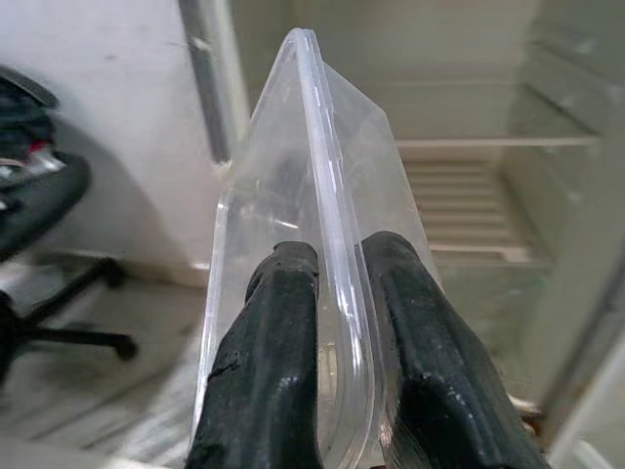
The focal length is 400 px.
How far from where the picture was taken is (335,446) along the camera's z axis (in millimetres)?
77

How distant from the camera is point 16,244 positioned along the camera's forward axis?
2.516ft

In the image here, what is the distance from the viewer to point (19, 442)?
0.865m

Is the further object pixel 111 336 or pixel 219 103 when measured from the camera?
pixel 111 336

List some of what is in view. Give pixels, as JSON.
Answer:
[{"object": "clear plastic container", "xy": [302, 205]}]

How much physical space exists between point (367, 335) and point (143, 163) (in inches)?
40.98

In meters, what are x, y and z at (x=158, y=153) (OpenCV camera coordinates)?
(-0.380, -0.187, 0.971)

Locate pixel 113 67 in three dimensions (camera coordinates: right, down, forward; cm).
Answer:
(-44.5, -36.1, 88.0)

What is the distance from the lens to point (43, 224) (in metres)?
0.807

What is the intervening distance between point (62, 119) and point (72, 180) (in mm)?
222

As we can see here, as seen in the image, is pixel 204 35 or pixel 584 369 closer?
pixel 204 35

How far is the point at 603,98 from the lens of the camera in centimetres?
45.2

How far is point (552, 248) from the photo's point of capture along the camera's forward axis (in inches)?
21.59

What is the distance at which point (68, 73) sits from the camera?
0.912 meters

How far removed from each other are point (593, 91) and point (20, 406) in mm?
1257

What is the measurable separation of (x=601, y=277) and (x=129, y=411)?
94.8cm

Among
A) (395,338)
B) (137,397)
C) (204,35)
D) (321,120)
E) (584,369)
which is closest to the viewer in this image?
(395,338)

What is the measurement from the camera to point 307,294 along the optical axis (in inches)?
2.72
